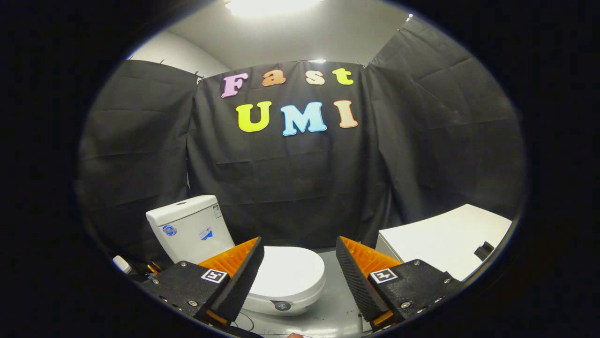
the spot at pixel <261, 145>–the white ceramic cistern located at <190, 227> distance: 96cm
the white ceramic cistern located at <190, 227> depth from viewpoint: 42cm
range to the spot at pixel <217, 233>: 57cm
lens-to-spot at pixel <294, 125> distance: 123cm
the spot at pixel <270, 228> z-depth: 123cm
estimated depth of the spot at pixel <261, 145>: 123cm
the spot at pixel <296, 138> depth: 123cm
camera depth of the spot at pixel <251, 220>: 123cm
